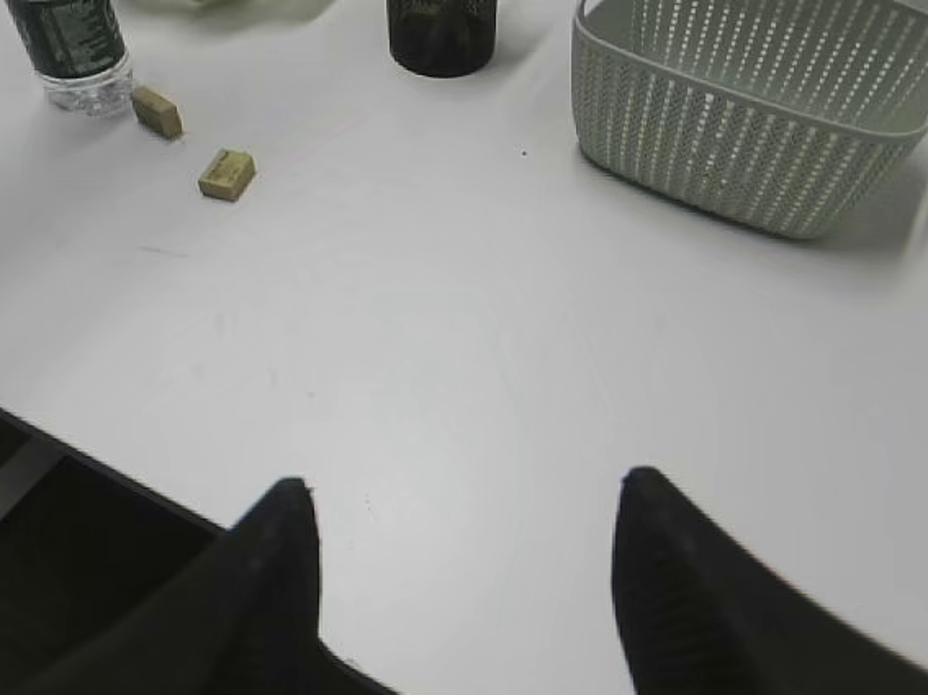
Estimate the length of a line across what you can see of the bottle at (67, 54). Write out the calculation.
Real size ≈ 5.4 cm
Endpoints: (35, 66), (119, 35)
Size in pixels = √((119 − 35)² + (66 − 35)²) = 90 px
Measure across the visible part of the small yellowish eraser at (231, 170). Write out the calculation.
Real size ≈ 3.4 cm
Endpoints: (212, 197), (245, 153)
Size in pixels = √((245 − 212)² + (197 − 153)²) = 55 px
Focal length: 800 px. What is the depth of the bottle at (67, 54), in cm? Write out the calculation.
Distance from the camera = focal length × real size ÷ size in pixels = 800 × 5.4 ÷ 90 = 48.0 cm
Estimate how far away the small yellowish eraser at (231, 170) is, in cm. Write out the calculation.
Distance from the camera = focal length × real size ÷ size in pixels = 800 × 3.4 ÷ 55 = 49.5 cm
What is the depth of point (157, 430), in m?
0.39
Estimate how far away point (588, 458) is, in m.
0.39
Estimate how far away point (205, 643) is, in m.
0.08
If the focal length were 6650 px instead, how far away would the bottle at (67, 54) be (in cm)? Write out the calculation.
Distance from the camera = focal length × real size ÷ size in pixels = 6650 × 5.4 ÷ 90 = 399.0 cm
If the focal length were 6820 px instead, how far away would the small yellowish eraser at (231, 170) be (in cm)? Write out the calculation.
Distance from the camera = focal length × real size ÷ size in pixels = 6820 × 3.4 ÷ 55 = 421.6 cm
